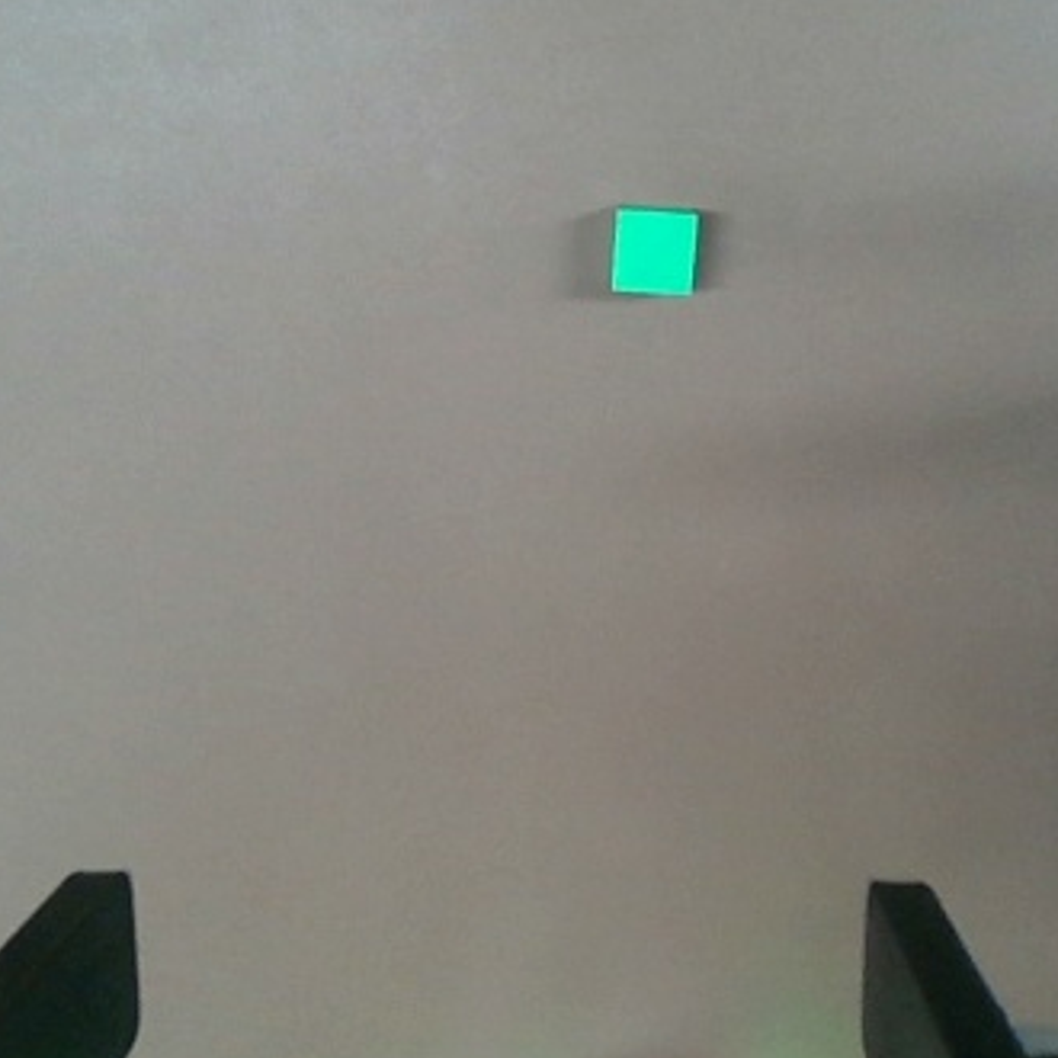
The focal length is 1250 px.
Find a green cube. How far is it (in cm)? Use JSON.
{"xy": [652, 238], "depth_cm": 55.7}
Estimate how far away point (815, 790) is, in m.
0.647
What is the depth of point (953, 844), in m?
0.652
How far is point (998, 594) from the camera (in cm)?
61.8
